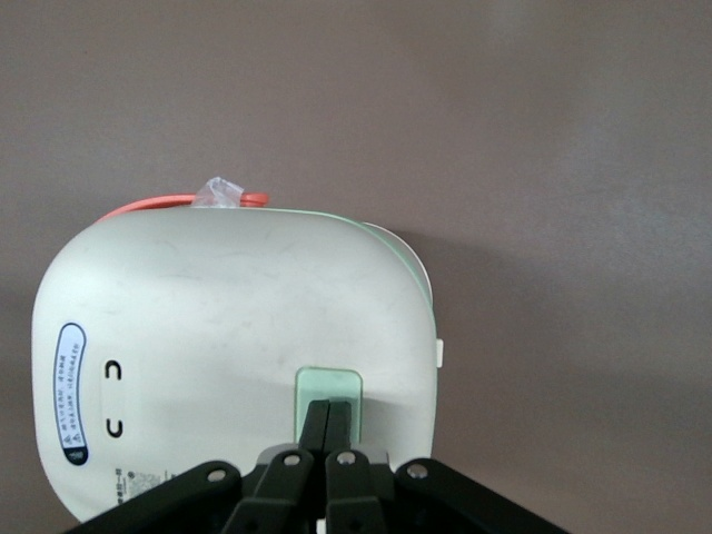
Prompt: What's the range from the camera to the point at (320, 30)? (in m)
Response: Maybe 0.334 metres.

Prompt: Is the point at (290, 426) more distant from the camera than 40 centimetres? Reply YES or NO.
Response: NO

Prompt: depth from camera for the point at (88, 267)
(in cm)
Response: Approximately 17.2 centimetres.

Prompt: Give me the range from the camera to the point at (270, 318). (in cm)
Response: Looks like 16.1 centimetres.

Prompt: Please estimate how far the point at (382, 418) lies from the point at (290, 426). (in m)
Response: Just about 0.036 metres.

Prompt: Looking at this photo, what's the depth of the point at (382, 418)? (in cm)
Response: Around 16.1 centimetres.

